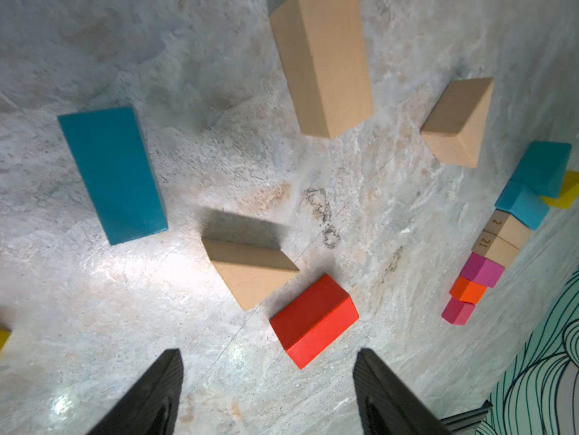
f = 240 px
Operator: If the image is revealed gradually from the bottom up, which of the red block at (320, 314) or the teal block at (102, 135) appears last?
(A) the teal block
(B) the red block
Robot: (A) the teal block
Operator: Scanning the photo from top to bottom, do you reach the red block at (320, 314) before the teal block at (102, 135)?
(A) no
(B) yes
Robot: (A) no
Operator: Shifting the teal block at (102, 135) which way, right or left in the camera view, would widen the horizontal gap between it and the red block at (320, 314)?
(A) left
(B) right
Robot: (A) left
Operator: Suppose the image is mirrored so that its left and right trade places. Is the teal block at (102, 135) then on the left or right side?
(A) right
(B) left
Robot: (A) right
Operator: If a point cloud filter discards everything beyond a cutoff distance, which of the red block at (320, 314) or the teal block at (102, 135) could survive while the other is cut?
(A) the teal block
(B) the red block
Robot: (A) the teal block
